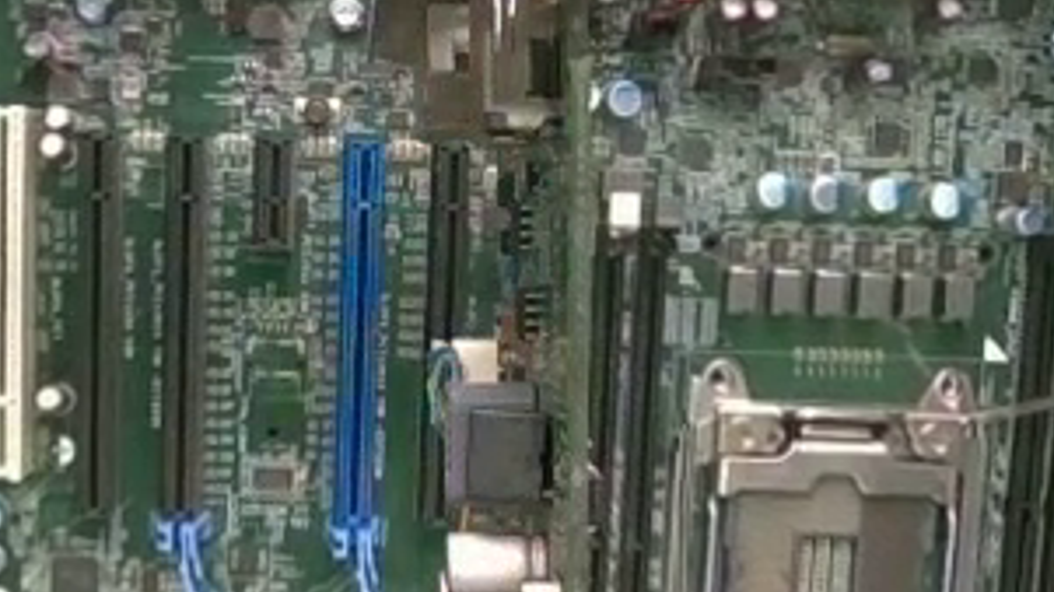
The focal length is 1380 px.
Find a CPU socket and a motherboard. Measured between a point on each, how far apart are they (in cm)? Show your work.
CPU socket: at (824, 523), depth: about 33.2 cm
Motherboard: at (225, 334), depth: about 32.6 cm
Offset across the image: about 15.1 cm
Depth offset = 33.2 - 32.6 = 0.6 cm
Straight-line distance = sqrt(offset across the image^2 + depth offset^2) = sqrt(15.1^2 + 0.6^2) = 15.1 cm
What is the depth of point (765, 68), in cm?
31.1
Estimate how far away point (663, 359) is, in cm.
32.9
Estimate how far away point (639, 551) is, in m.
0.33
